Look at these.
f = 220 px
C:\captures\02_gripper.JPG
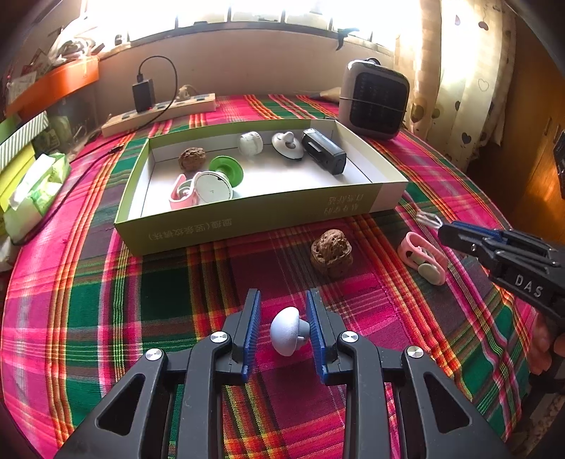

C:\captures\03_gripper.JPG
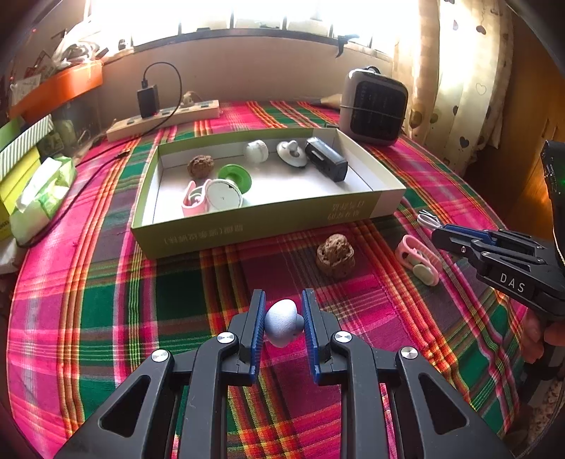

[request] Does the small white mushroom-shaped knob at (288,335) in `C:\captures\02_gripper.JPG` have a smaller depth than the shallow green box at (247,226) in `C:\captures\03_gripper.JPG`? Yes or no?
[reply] Yes
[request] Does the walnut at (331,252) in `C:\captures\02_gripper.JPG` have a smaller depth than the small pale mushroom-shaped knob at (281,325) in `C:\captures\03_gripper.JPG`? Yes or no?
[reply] No
